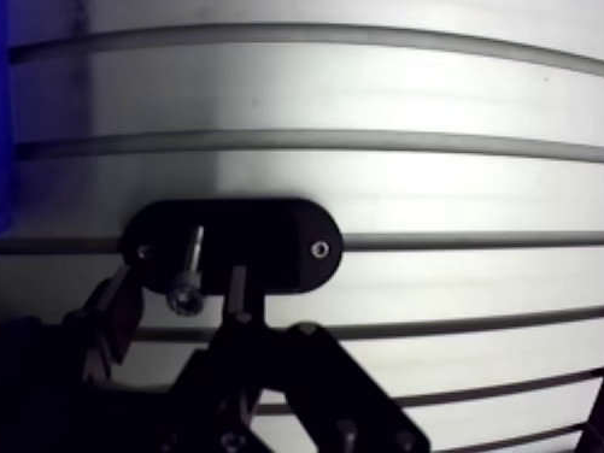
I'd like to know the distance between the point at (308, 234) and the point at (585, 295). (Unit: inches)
7.3
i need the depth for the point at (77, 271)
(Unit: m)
0.219
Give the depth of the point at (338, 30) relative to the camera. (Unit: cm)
20.4
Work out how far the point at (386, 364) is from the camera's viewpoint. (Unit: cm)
24.8
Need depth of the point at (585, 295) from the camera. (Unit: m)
0.249
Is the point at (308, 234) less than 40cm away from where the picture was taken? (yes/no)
yes
